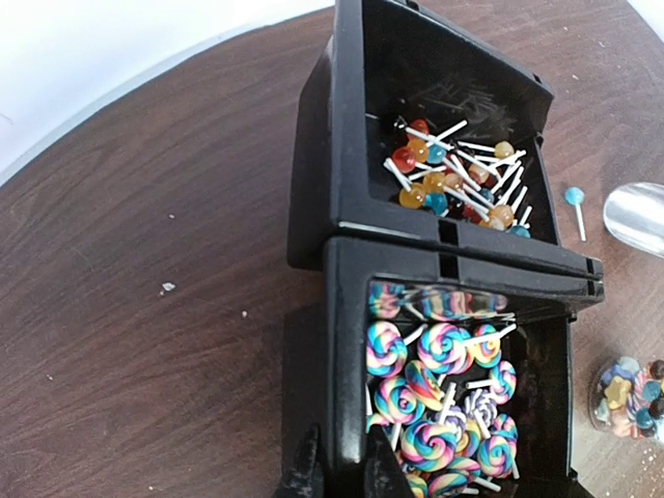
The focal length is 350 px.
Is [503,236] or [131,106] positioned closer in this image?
[503,236]

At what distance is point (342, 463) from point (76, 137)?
1.038 feet

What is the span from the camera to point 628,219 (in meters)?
0.221

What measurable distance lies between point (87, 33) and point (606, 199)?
0.451 m

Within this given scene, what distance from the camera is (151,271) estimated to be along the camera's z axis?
0.211m

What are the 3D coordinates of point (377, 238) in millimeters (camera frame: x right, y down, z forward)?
(9, -5, 88)

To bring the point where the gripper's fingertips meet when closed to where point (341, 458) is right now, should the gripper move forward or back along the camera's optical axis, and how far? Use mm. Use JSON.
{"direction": "back", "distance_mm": 23}

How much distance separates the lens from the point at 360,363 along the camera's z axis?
7.7 centimetres

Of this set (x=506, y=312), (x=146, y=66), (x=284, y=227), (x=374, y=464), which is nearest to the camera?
(x=374, y=464)

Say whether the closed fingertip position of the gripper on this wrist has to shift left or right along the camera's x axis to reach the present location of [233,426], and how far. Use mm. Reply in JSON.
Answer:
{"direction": "left", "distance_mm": 67}

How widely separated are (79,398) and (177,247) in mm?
136

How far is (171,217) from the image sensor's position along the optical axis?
0.719 feet

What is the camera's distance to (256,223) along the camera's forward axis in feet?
0.726

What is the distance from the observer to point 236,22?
0.255 meters

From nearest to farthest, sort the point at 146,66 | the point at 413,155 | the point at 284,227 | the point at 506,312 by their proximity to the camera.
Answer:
the point at 506,312
the point at 413,155
the point at 284,227
the point at 146,66

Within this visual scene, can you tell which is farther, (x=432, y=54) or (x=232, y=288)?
(x=232, y=288)

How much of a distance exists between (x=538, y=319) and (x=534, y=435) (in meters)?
0.072

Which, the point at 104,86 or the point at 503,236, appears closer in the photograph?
the point at 503,236

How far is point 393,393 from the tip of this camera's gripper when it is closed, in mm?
62

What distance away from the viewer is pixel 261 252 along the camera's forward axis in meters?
0.218

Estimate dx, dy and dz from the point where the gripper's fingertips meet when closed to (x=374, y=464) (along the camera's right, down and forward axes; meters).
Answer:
(0.007, -0.006, -0.023)

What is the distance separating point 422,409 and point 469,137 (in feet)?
0.544

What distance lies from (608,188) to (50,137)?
508 millimetres

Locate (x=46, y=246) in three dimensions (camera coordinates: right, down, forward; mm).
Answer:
(-233, -10, 209)

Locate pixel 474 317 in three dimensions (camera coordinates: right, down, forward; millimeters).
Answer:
(62, 27, 152)

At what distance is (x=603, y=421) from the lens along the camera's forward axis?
7.98 inches

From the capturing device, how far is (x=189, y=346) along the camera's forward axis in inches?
7.98
